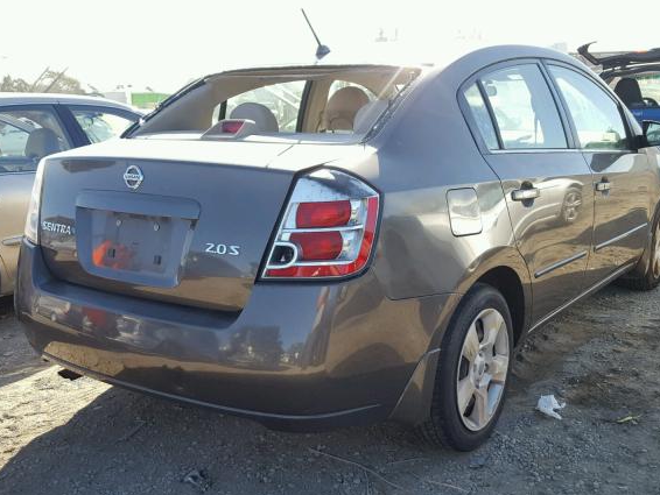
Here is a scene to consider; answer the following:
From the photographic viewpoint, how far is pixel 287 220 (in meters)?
2.20

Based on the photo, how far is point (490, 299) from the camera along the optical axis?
9.22 ft

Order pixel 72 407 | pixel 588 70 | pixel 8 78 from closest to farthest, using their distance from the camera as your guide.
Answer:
pixel 72 407 < pixel 588 70 < pixel 8 78

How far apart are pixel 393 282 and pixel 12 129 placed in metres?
3.64

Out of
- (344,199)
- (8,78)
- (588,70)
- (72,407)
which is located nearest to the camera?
(344,199)

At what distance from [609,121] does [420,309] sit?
2.47 meters

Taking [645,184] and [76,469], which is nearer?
[76,469]

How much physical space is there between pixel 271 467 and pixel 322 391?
0.75m

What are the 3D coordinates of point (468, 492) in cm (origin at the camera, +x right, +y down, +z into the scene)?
(51, 91, 261)

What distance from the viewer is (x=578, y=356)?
12.8 feet

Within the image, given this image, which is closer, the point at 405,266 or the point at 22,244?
the point at 405,266

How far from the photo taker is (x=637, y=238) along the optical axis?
14.7 feet

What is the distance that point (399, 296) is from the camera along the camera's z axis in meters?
2.31

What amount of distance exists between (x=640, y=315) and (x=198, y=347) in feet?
11.2

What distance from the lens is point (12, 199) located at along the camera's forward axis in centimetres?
450

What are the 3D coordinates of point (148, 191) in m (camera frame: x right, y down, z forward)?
(-0.63, -0.19, 2.43)

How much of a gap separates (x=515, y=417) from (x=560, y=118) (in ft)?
4.96

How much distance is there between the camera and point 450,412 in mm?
2664

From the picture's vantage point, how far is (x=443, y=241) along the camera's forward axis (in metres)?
2.48

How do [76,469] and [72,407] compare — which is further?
[72,407]

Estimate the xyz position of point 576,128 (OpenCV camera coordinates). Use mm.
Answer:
(1287, -620, 3688)

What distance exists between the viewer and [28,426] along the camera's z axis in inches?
124

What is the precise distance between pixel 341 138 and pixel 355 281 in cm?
64
